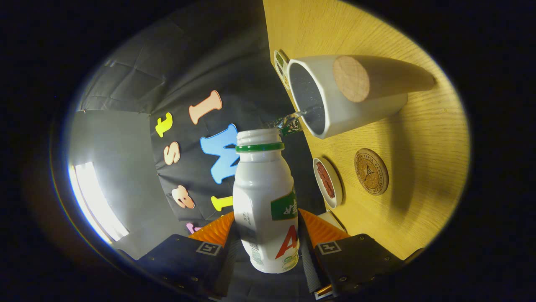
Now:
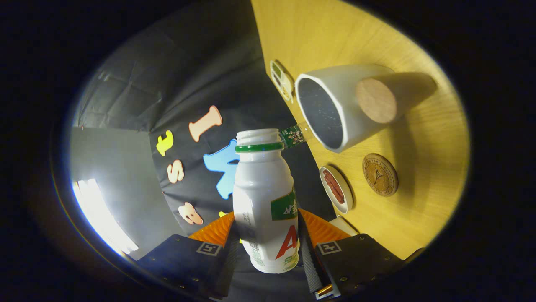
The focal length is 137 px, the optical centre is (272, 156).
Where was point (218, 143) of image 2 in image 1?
[216, 126]
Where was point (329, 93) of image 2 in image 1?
[313, 76]
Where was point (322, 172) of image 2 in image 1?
[316, 163]
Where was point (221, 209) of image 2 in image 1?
[213, 193]
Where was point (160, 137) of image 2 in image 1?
[159, 119]
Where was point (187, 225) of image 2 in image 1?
[179, 209]
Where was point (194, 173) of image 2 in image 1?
[190, 156]
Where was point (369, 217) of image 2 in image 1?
[358, 214]
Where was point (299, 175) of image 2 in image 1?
[293, 165]
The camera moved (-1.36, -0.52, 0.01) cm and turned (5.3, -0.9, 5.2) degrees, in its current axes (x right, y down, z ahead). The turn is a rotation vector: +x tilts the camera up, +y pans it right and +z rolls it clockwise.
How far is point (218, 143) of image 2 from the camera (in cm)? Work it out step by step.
In image 1: (216, 126)
Lens distortion: too large to triangulate
Depth ≈ 85.1 cm
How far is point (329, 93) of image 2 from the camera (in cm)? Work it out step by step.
In image 1: (313, 76)
Lens distortion: too large to triangulate
Depth ≈ 6.5 cm
